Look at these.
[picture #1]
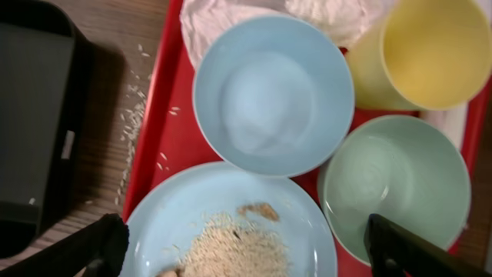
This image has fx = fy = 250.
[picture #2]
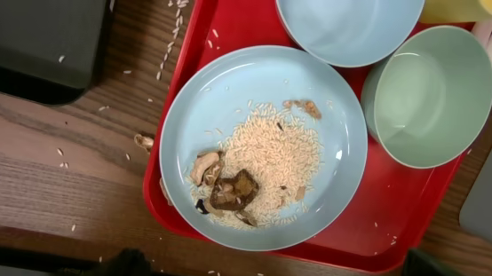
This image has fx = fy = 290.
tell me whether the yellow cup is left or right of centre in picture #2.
right
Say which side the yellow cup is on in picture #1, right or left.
right
